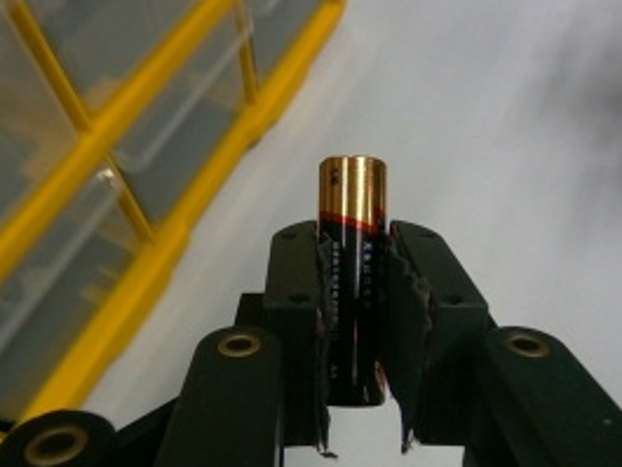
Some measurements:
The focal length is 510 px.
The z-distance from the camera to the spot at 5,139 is 175 mm.
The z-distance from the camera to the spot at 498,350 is 70 mm.
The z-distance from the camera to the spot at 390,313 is 95 mm.
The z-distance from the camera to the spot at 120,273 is 277 mm.
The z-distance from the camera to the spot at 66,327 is 249 mm.
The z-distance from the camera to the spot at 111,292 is 275 mm.
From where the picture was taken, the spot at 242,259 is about 314 mm away.
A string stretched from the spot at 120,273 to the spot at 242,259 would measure 73 mm.
